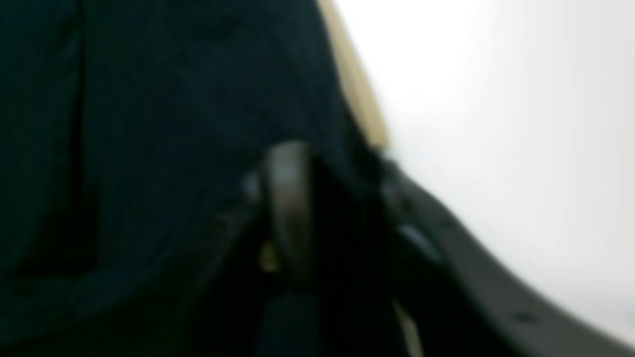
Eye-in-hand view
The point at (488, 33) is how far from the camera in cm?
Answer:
9.8
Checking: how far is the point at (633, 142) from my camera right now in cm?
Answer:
8.3
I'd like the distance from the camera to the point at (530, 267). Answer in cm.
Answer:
9.6
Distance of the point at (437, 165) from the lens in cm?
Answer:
10.6
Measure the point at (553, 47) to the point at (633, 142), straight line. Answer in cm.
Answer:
3.1
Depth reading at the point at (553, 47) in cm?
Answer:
9.1
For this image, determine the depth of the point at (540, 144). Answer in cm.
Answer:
9.3
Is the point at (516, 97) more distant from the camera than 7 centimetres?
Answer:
yes
